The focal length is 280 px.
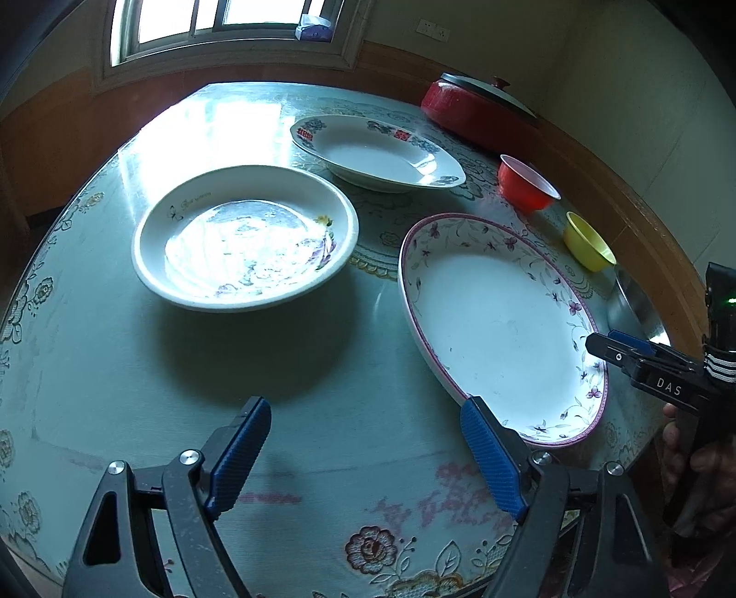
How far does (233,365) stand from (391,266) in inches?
5.23

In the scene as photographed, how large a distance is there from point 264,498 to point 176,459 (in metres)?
0.058

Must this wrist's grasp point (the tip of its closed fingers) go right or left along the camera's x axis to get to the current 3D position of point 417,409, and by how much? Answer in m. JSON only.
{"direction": "right", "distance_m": 0.028}

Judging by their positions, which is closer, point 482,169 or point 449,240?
point 449,240

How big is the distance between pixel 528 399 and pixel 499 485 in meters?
0.115

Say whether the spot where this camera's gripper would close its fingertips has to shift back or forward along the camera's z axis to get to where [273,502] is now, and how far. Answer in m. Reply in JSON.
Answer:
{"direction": "back", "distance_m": 0.025}

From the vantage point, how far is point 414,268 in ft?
0.629

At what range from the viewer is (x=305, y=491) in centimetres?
11.2

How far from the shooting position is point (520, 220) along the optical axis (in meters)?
0.345

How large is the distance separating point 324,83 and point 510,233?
51.58 inches

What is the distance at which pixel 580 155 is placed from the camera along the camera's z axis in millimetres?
980

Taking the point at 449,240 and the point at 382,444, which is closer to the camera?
the point at 382,444

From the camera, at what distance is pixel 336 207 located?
19.3 centimetres

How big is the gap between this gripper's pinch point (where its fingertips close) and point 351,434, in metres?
0.024

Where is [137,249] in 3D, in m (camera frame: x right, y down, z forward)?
(-0.135, -0.042, 0.121)

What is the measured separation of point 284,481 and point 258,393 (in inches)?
1.80

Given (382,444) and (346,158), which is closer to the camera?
(382,444)

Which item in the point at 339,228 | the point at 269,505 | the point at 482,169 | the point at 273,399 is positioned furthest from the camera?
the point at 482,169

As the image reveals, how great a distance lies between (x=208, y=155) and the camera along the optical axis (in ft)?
0.810

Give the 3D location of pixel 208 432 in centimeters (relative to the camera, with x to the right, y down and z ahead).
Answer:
(-7.7, 5.4, 11.4)

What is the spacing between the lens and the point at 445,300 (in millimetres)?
194

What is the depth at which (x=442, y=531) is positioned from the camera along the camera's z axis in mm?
114

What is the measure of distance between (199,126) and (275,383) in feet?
1.369

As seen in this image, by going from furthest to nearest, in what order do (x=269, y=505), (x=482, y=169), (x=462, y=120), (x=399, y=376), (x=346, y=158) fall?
(x=462, y=120), (x=482, y=169), (x=346, y=158), (x=399, y=376), (x=269, y=505)

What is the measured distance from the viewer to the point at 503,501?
0.219 ft

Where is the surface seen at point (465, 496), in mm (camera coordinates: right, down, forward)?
(54, 97, 128)

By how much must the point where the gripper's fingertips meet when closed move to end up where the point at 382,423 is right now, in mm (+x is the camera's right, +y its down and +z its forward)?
(8, 19, 11)
